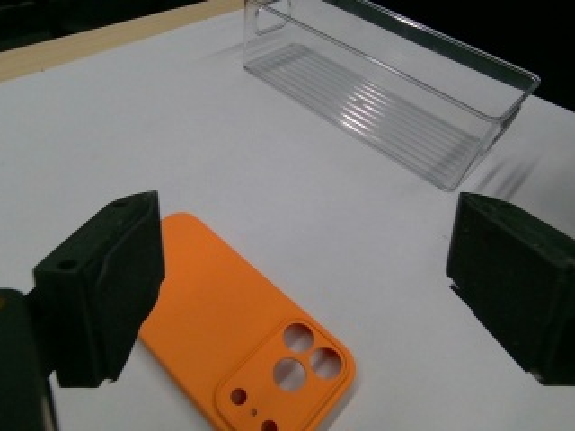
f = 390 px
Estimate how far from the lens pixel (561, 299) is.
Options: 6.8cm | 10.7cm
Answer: 6.8cm
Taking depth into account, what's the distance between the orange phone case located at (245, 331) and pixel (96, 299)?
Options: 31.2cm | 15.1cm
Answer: 15.1cm
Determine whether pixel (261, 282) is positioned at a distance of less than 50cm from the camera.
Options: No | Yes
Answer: Yes
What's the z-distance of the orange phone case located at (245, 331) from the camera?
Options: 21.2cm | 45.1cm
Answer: 21.2cm
